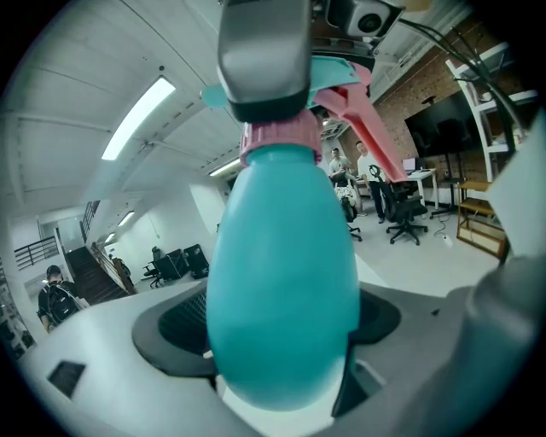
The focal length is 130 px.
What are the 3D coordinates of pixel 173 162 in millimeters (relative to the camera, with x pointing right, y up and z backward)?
(-2354, 1351, -2493)

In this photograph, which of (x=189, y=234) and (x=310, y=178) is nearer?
(x=310, y=178)

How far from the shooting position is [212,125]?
202.1 cm

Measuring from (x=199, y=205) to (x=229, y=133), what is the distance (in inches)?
77.62

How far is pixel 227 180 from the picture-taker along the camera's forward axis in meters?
4.730

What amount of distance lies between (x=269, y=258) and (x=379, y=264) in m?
2.090

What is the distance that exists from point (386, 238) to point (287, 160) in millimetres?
2596

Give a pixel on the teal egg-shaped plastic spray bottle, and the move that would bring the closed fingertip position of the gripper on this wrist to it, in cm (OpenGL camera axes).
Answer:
(281,290), offset (-0.4, 2.5, 6.3)

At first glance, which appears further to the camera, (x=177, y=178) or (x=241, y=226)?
(x=177, y=178)

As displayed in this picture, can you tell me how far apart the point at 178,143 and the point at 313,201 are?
3.083 metres

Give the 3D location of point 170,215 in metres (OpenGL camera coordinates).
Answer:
(-2.947, 0.100, -3.160)

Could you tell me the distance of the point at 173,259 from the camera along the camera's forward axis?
2.969 meters

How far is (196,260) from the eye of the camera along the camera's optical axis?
3.219 m

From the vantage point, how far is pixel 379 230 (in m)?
2.060

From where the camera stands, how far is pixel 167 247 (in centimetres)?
331.7

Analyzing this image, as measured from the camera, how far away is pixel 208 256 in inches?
128.18

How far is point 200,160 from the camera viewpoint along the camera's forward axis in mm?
3094

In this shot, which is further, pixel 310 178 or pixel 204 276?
pixel 204 276
